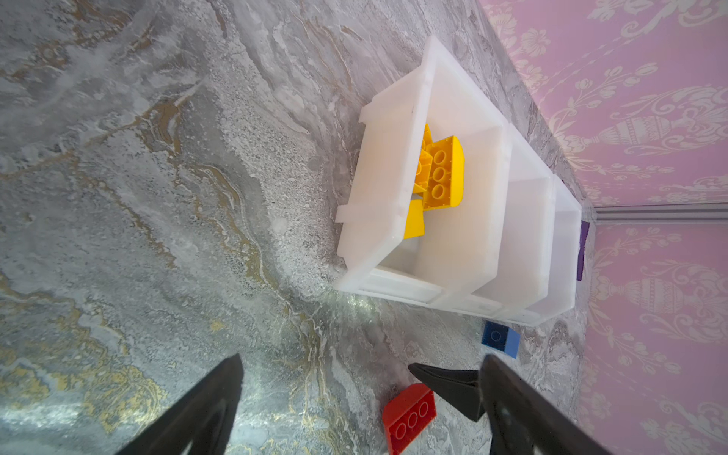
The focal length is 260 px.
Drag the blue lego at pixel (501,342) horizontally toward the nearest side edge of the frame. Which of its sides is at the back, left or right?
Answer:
Left
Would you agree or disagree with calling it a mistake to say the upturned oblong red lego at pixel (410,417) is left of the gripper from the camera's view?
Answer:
Agree
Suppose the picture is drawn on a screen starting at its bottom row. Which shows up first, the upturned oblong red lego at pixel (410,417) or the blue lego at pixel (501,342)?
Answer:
The upturned oblong red lego
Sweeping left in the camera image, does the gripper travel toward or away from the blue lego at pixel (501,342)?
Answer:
Away from
